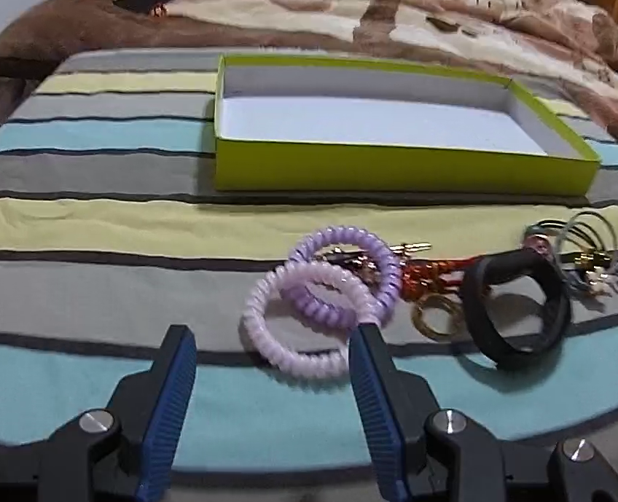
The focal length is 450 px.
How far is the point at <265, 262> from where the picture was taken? 214 millimeters, roughly.
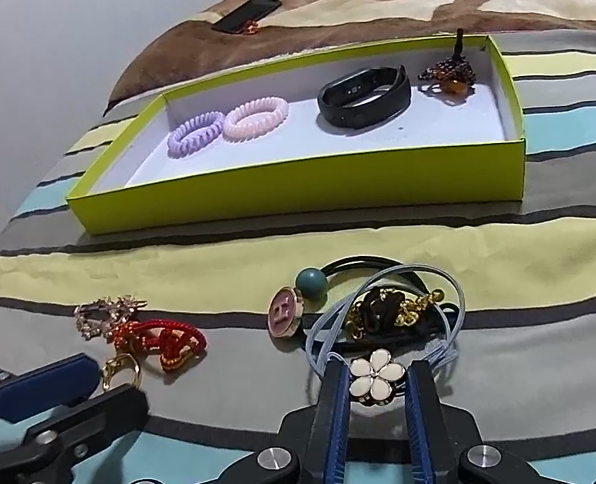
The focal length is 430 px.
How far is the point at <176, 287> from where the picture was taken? 208 millimeters, roughly.
